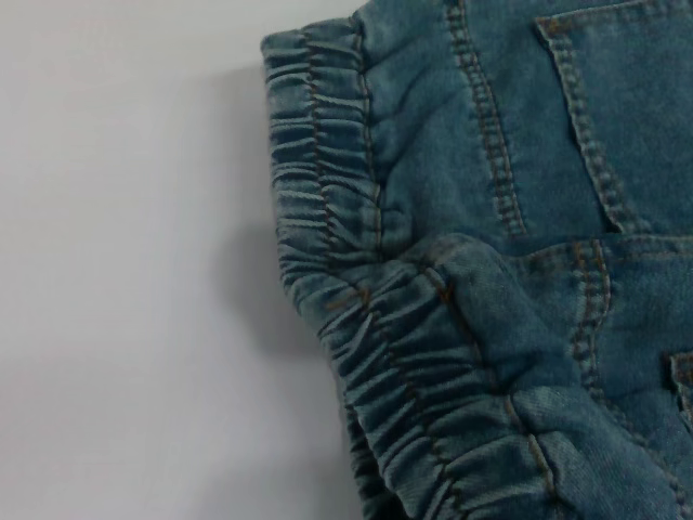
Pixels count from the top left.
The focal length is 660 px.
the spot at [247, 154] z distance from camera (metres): 0.288
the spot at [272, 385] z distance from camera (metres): 0.251
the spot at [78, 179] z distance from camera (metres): 0.281
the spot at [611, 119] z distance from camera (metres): 0.301
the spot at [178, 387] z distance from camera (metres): 0.250
